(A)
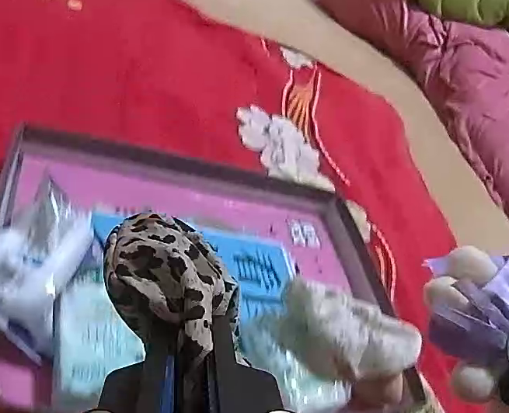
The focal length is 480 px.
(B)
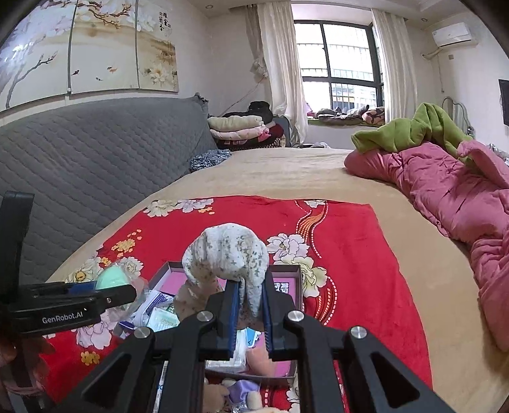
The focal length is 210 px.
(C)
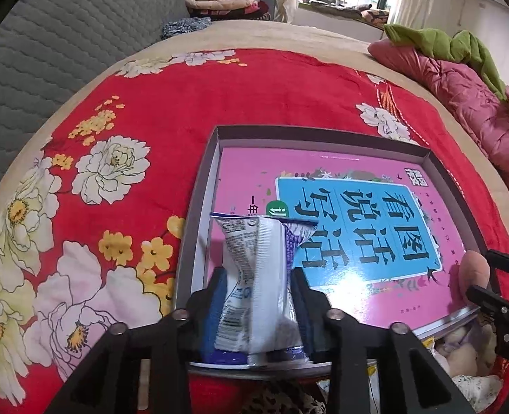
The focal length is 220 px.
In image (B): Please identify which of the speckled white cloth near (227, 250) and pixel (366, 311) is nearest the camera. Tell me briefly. The speckled white cloth near (227, 250) is closest.
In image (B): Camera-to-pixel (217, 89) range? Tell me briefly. Depth: 2.412 m.
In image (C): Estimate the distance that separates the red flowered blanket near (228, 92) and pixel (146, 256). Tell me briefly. Roughly 0.273 m.
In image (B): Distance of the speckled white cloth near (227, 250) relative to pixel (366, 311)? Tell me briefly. Just about 0.303 m.
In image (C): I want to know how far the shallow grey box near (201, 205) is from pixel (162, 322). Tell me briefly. My estimate is 0.109 m.
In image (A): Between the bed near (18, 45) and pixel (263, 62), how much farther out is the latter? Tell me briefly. Estimated 0.209 m.
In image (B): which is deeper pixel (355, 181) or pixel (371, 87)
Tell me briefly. Pixel (371, 87) is farther.
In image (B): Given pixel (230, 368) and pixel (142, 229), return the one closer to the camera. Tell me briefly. Pixel (230, 368) is closest.
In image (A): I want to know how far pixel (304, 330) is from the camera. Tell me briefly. Maybe 0.306 m.
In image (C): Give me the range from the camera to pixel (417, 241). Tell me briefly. Approximately 0.172 m.
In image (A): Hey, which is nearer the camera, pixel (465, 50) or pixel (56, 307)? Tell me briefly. It looks like pixel (56, 307) is nearer.
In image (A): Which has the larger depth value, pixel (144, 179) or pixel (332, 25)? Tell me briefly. It would be pixel (332, 25).
